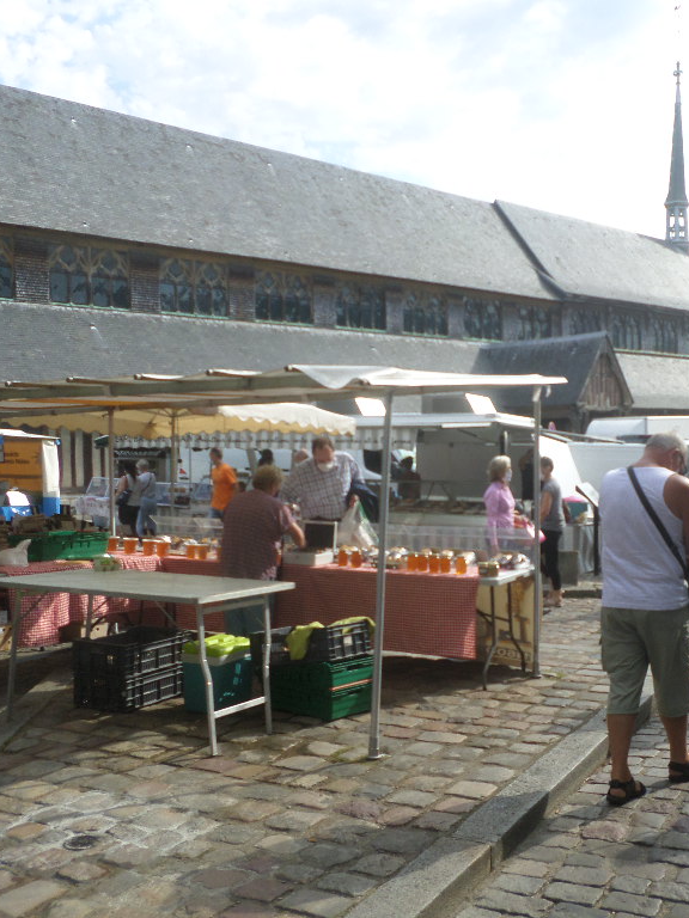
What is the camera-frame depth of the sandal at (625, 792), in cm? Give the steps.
Edges: (607, 792), (646, 792)
Actual span across the view ~ 18.1 cm
Span in the image = 646 - 607 = 39 px
Focal length ~ 880 px
Depth = focal length * actual span / span in the image = 880 * 18.1 / 39 = 408.4 cm
